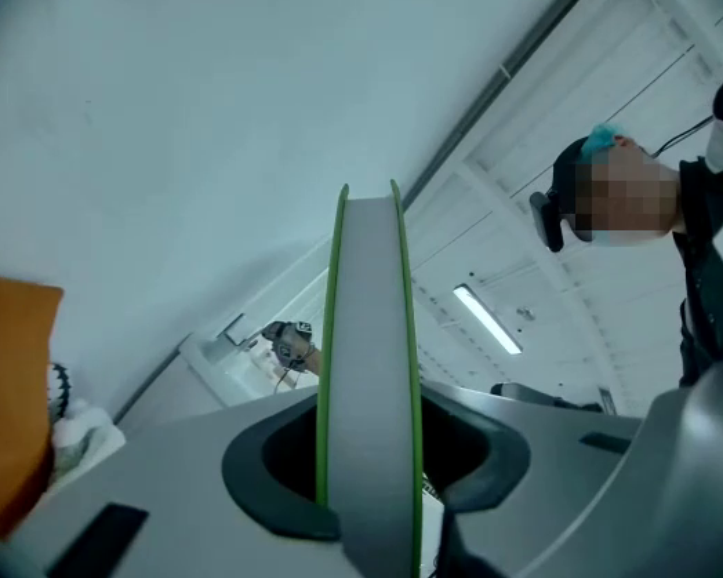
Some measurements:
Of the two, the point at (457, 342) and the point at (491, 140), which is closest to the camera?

Looks like the point at (491, 140).

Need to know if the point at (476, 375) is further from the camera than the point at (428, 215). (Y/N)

Y

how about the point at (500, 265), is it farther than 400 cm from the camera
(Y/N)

N

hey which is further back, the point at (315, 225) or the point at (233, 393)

The point at (315, 225) is the more distant one.

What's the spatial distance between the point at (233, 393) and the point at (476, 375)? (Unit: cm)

approx 449 cm

